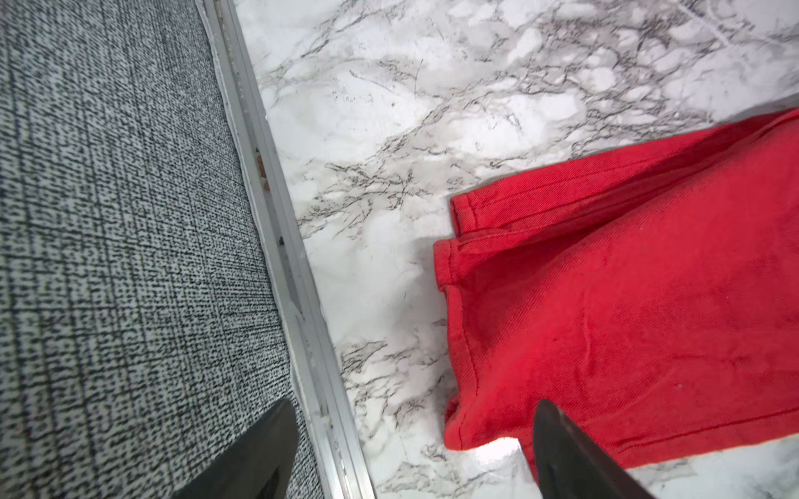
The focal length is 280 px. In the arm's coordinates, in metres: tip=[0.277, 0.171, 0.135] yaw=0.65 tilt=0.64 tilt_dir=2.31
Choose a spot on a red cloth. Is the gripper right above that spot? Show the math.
Red cloth: at (617, 271)
Going straight down, the gripper lands at: (419, 351)
Offset right in the image ≈ 0.152 m
Offset up in the image ≈ 0.056 m
Image right, in the arm's axes = (cos(yaw), sin(yaw)) = (cos(0.65), sin(0.65)) = (0.796, 0.605)
Image up, in the arm's axes = (-sin(yaw), cos(yaw)) = (-0.605, 0.796)
Move = offset right * image right + offset up * image up = 0.152 * (0.796, 0.605) + 0.056 * (-0.605, 0.796) = (0.087, 0.137) m
New position = tip + move = (0.277, 0.171) + (0.087, 0.137) = (0.364, 0.308) m
Distance to move = sqrt(0.087^2 + 0.137^2) = 0.162 m
Lined up (within 0.02 m)? 0.162 >= 0.02, so no
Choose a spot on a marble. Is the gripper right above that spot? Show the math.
Marble: at (423, 97)
Going straight down, the gripper lands at: (419, 351)
Offset right in the image ≈ 0.005 m
Offset up in the image ≈ 0.206 m
Image right, in the arm's axes = (cos(yaw), sin(yaw)) = (cos(0.65), sin(0.65)) = (0.796, 0.605)
Image up, in the arm's axes = (-sin(yaw), cos(yaw)) = (-0.605, 0.796)
Move = offset right * image right + offset up * image up = 0.005 * (0.796, 0.605) + 0.206 * (-0.605, 0.796) = (-0.121, 0.167) m
New position = tip + move = (0.277, 0.171) + (-0.121, 0.167) = (0.156, 0.338) m
Distance to move = sqrt((-0.121)^2 + 0.167^2) = 0.206 m
Lined up (within 0.02 m)? 0.206 >= 0.02, so no
